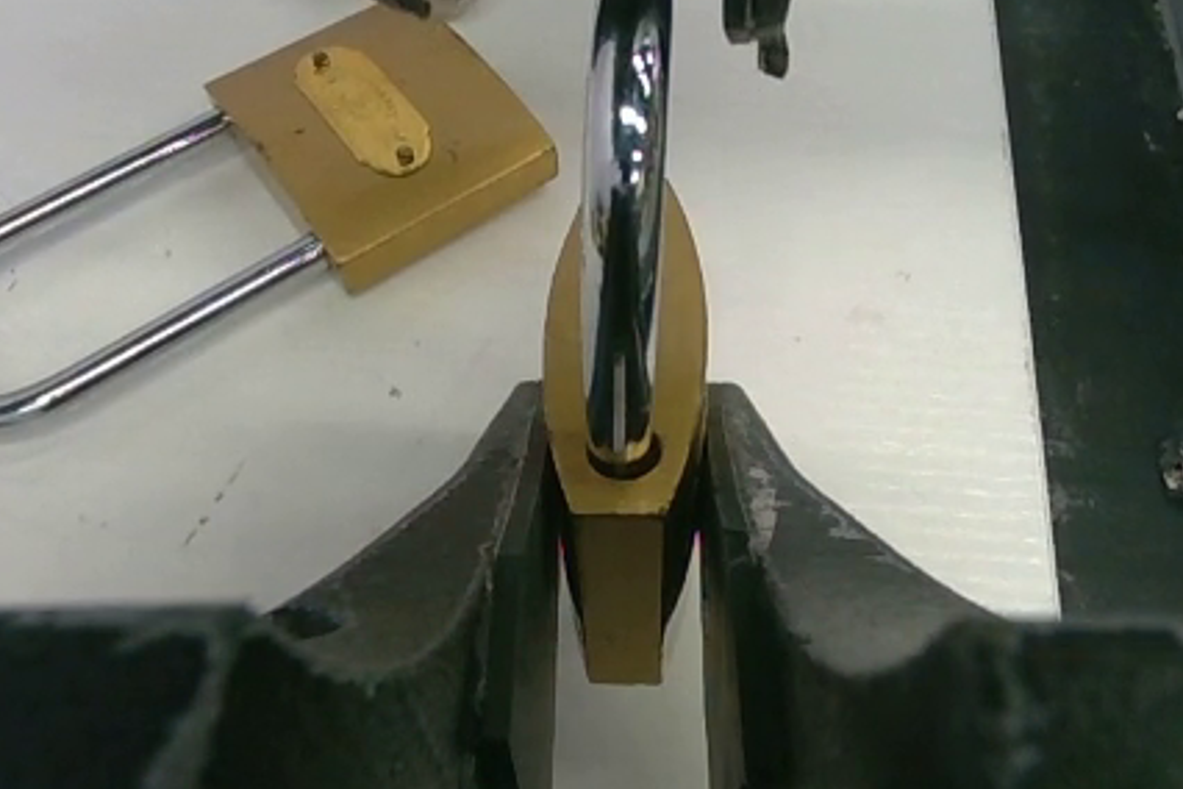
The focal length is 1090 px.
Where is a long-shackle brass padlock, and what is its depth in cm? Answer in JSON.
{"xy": [623, 365], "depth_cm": 9.4}
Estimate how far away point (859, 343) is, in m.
0.185
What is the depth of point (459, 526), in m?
0.094
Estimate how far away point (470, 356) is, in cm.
18.4
